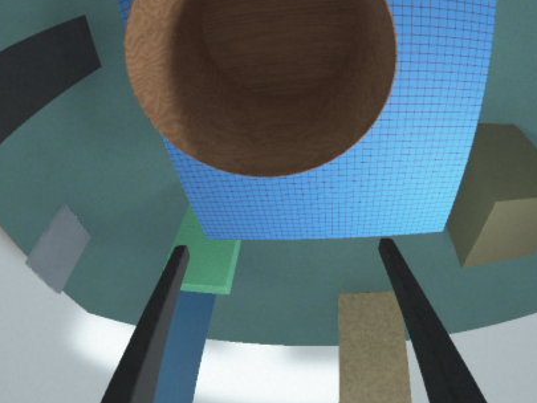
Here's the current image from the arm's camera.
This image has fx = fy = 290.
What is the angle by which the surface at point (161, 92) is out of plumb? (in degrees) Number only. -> 0
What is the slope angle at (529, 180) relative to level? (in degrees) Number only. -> 90
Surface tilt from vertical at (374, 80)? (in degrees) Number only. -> 0
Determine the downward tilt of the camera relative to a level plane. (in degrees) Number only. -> 45
